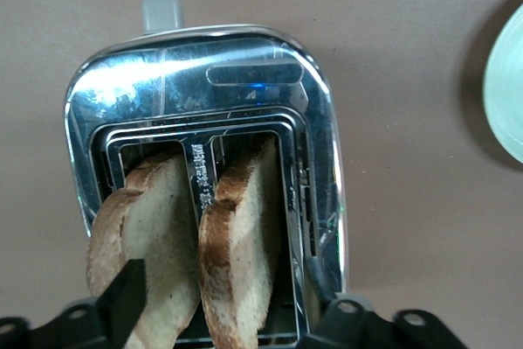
If the mint-green plate at 504,66 gets towed away from the middle of the image, which side goes last, right or left?
left
To group a napkin with the mint-green plate at 504,66, which side of the photo, right or left, should it be placed on?
right
